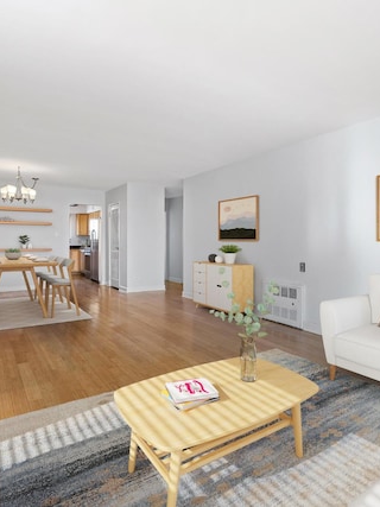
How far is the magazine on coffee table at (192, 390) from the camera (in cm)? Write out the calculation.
Opposite edges: (168, 393), (216, 387)
Real size ≈ 23.3 cm
Size in pixels = √((216 − 168)² + (393 − 387)²) = 48 px
Focal length ≈ 350 px
Depth = focal length × real size ÷ size in pixels = 350 × 23.3 ÷ 48 = 169.9 cm
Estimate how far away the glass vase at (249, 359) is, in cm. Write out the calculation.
Opposite edges: (248, 336), (248, 382)
Real size ≈ 25.1 cm
Size in pixels = 382 − 336 = 46 px
Depth = focal length × real size ÷ size in pixels = 350 × 25.1 ÷ 46 = 191.0 cm
